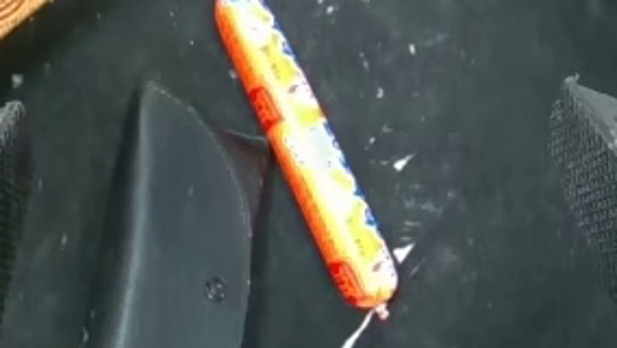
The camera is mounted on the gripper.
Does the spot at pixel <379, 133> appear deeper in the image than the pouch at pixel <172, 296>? yes
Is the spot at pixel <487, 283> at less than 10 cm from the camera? no
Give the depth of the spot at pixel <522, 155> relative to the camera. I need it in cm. 38.1 cm
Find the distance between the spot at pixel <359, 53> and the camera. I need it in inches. 14.7 in
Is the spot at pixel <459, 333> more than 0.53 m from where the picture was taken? no
